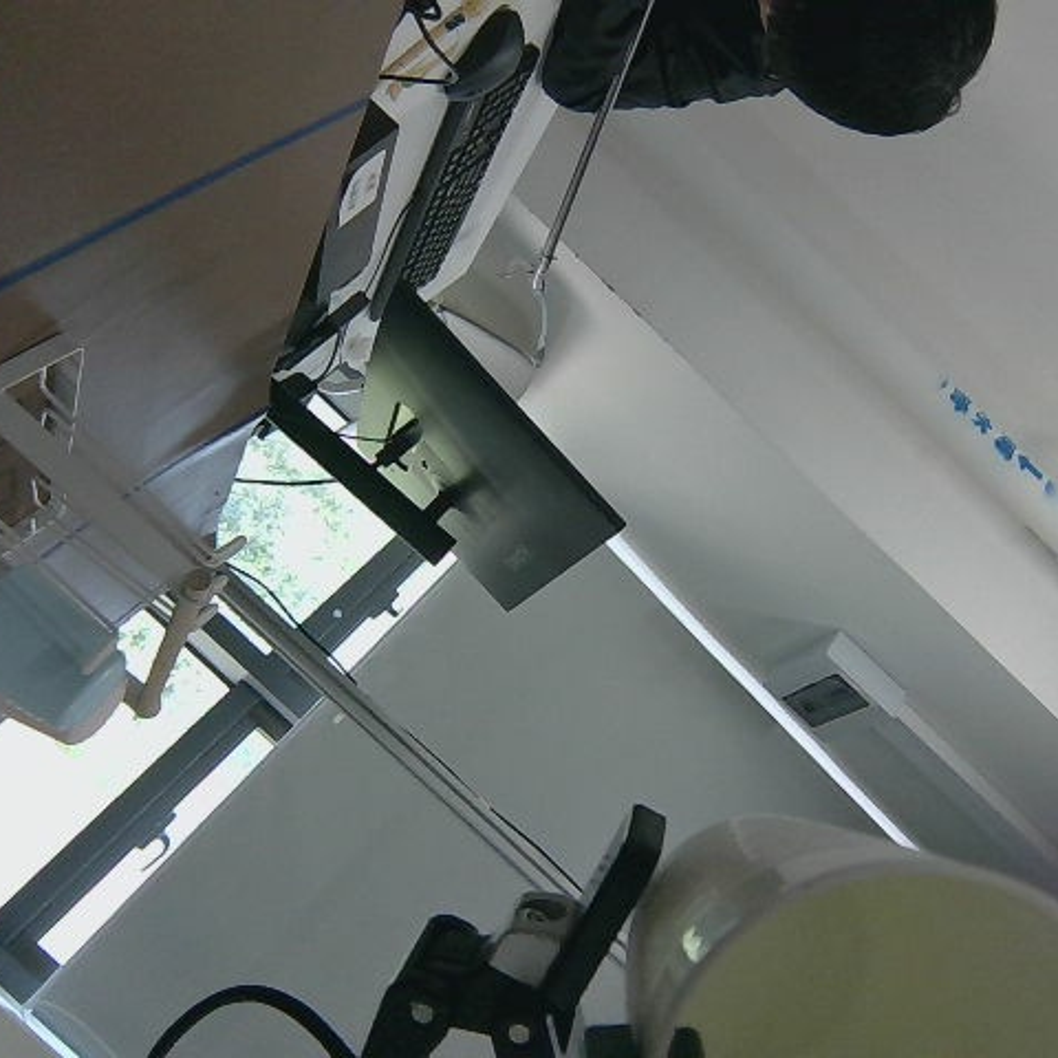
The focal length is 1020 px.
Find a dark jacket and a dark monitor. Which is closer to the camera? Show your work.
Dark jacket: pixel (702, 49), depth ~ 125.9 cm
Dark monitor: pixel (461, 474), depth ~ 113.7 cm
Comparison: 113.7 < 125.9
Answer: dark monitor
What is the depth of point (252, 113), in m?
0.595
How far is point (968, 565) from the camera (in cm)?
242.0
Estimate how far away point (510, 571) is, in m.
1.253
